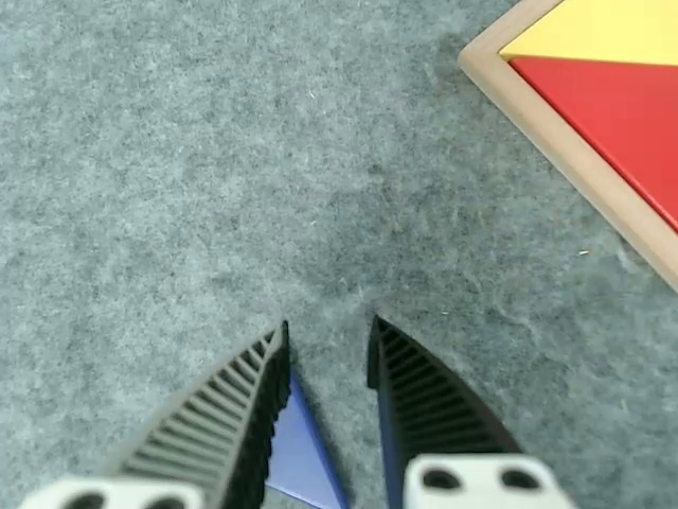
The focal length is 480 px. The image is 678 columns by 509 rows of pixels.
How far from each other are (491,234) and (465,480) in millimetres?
121

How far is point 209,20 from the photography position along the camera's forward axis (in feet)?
0.689

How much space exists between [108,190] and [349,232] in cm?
10.1

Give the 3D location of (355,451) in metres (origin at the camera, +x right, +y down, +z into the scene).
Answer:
(0.010, 0.073, 0.175)

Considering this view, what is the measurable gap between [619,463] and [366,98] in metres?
0.164

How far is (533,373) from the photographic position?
0.173 m

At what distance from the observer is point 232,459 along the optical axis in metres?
0.079

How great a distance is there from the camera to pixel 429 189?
0.187 metres

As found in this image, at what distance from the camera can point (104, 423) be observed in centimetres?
18.4

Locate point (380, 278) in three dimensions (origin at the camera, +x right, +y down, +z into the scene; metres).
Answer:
(0.020, 0.010, 0.183)

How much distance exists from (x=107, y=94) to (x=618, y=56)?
0.204 metres

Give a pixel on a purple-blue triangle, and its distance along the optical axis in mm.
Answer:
(302, 457), 167 mm

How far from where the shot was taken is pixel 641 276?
17.3 centimetres

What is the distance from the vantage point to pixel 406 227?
18.5 cm

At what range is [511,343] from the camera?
0.574 feet
